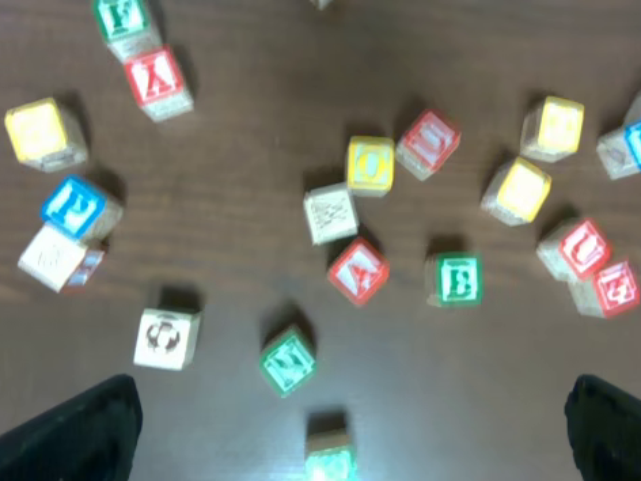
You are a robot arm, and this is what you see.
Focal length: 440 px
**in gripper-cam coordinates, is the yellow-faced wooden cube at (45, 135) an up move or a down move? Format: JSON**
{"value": "up"}

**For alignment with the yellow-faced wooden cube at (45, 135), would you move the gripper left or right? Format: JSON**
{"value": "left"}

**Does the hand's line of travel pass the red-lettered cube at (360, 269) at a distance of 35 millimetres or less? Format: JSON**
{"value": false}

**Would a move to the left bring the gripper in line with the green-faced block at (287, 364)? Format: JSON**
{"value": true}

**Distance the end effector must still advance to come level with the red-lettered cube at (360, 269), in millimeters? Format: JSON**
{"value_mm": 179}

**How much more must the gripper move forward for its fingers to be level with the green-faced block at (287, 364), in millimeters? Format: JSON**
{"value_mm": 146}

